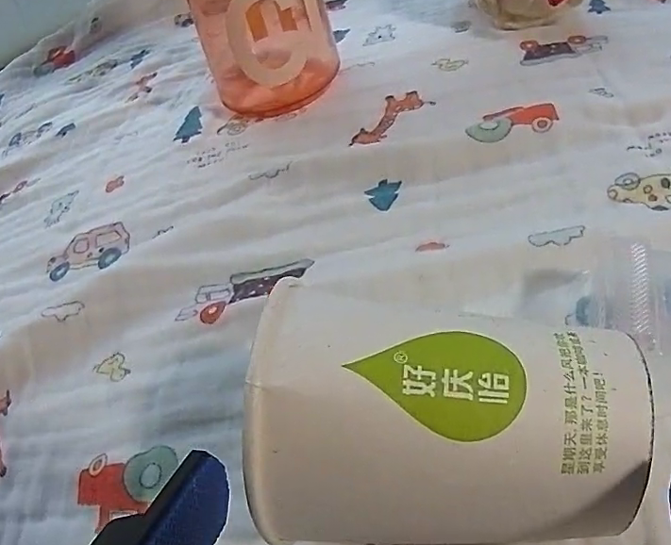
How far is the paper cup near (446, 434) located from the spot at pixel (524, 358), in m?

0.023

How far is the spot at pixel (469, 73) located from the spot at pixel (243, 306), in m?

0.181

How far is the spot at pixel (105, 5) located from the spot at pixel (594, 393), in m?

0.525

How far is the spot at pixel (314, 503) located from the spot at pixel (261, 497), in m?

0.011

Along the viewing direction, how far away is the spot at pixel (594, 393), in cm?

10.9

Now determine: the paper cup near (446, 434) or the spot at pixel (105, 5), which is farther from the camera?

spot at pixel (105, 5)

